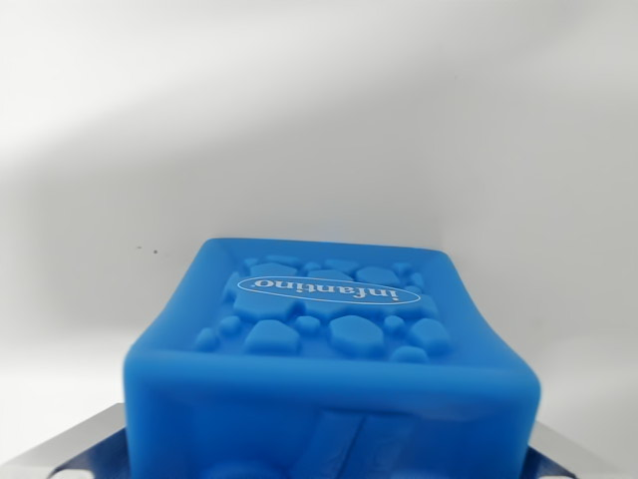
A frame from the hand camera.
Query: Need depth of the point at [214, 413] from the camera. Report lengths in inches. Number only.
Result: 2.8
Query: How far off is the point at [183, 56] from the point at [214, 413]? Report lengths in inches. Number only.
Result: 2.7
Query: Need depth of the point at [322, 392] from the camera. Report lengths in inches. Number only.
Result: 2.7
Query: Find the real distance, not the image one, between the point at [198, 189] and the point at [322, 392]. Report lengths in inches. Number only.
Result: 2.3
